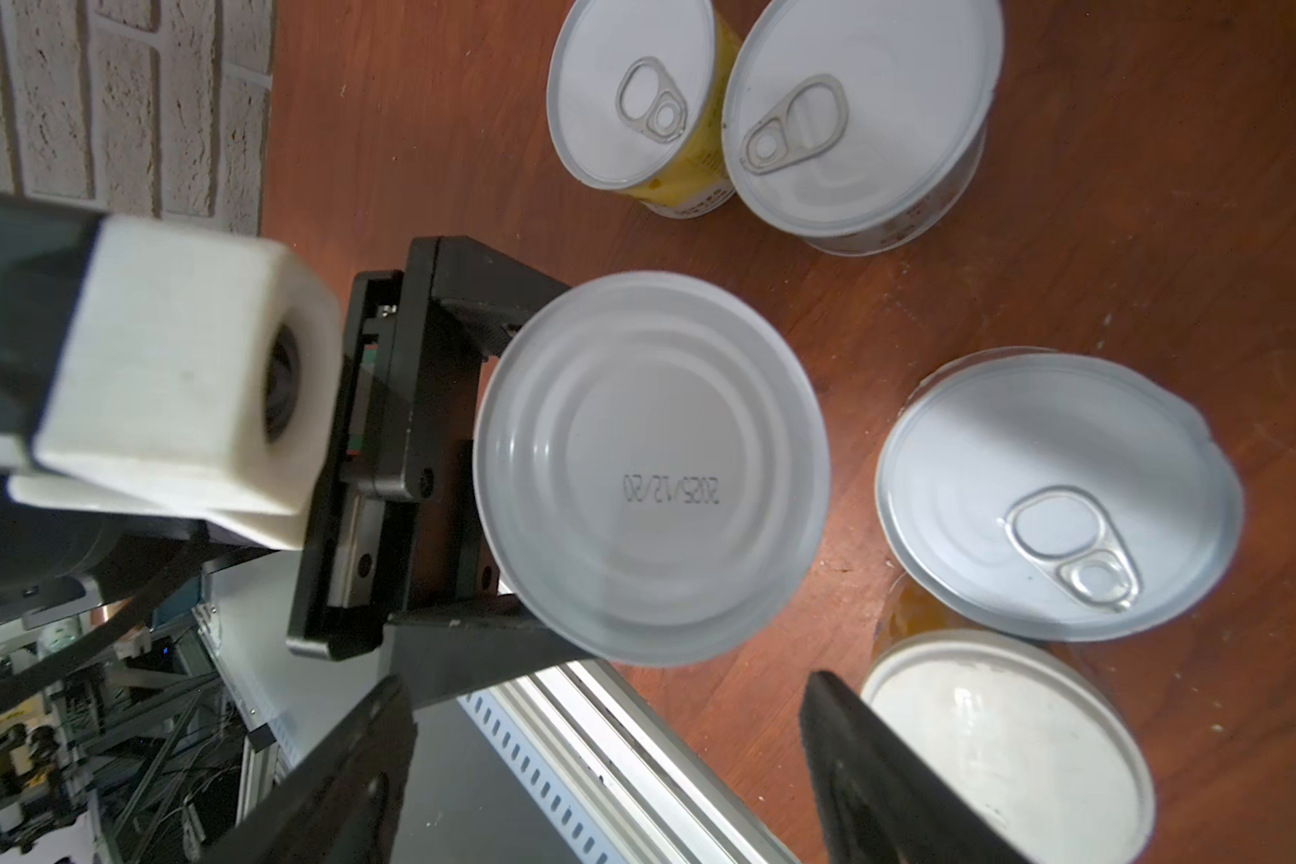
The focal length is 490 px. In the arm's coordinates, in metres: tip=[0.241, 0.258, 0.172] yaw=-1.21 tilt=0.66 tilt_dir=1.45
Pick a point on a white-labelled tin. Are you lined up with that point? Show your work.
White-labelled tin: pixel (651, 465)
Spot straight below the gripper: (797, 481)
Gap right in the picture ≈ 0.002 m
Gap up in the picture ≈ 0.041 m
Picture right, in the arm's axes = (cos(yaw), sin(yaw)) = (cos(-1.21), sin(-1.21)) = (0.353, -0.936)
Picture up, in the arm's axes = (-sin(yaw), cos(yaw)) = (0.936, 0.353)
Move = gap right * picture right + gap up * picture up = 0.002 * (0.353, -0.936) + 0.041 * (0.936, 0.353) = (0.039, 0.013) m
New position = tip + move = (0.241, 0.258) + (0.039, 0.013) = (0.280, 0.271) m
Distance to move = sqrt(0.039^2 + 0.013^2) = 0.041 m
Lined up (within 0.02 m)? 0.041 >= 0.02, so no
